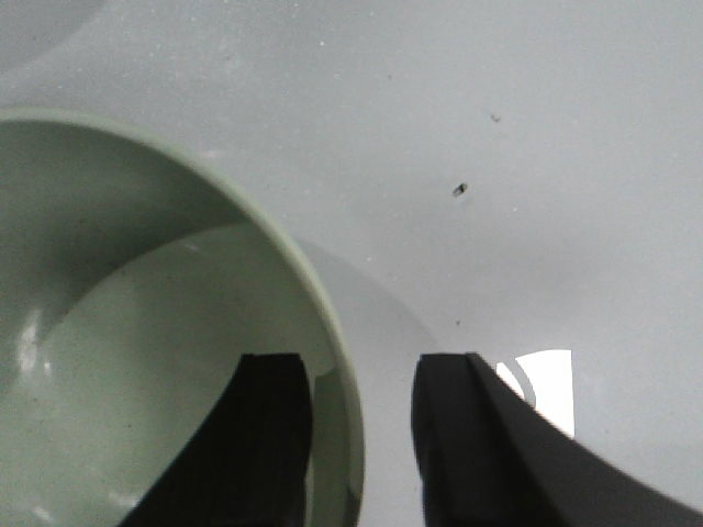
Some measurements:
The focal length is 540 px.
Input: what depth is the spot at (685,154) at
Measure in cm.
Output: 15.3 cm
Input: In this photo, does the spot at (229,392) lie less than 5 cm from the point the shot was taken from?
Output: no
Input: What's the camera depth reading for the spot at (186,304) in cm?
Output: 16.7 cm
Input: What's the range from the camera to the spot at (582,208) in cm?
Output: 15.7 cm
